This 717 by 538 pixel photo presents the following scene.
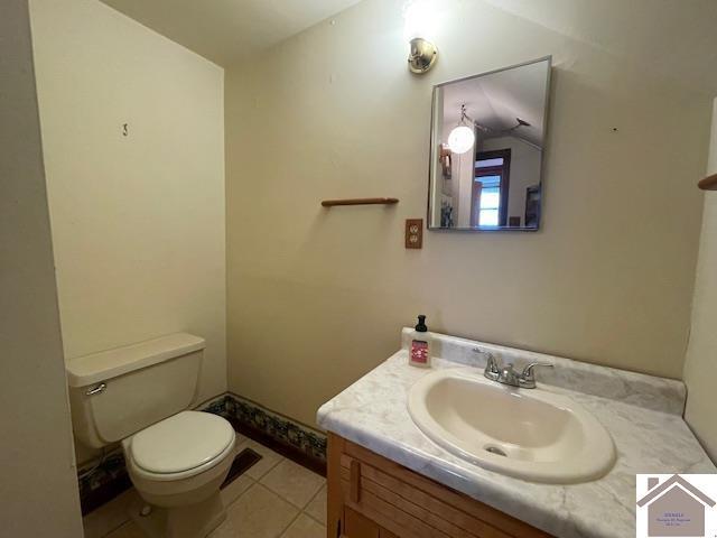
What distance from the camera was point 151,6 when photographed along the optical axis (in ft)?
4.22

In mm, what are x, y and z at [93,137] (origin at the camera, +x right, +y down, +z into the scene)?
(-1152, -572, 1284)

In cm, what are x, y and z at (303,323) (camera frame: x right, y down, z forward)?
(-29, 29, 157)

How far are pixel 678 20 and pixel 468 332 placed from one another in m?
1.03

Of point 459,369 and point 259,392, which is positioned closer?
point 459,369

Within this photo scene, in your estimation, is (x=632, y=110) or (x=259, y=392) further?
(x=259, y=392)

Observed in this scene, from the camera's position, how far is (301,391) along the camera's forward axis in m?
1.61

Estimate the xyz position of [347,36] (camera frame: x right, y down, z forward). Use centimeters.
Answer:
(-5, -103, 131)

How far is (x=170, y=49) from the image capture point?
1515 mm

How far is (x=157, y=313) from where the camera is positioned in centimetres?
155

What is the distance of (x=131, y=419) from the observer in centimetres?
128

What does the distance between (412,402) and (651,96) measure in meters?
1.06

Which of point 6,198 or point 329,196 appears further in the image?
point 329,196

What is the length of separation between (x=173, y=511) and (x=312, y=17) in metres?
2.23

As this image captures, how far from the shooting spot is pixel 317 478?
1551mm

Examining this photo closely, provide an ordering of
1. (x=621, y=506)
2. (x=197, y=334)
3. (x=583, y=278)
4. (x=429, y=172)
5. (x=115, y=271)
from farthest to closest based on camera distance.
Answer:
(x=197, y=334) → (x=115, y=271) → (x=429, y=172) → (x=583, y=278) → (x=621, y=506)

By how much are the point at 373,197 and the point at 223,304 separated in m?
1.24

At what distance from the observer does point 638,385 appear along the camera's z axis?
832mm

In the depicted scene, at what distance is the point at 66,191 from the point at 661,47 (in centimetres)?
209

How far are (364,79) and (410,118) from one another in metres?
0.30

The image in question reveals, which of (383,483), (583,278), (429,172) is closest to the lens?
(383,483)

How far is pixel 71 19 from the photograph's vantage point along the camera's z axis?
1195mm

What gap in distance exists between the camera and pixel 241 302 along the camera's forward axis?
1828 mm
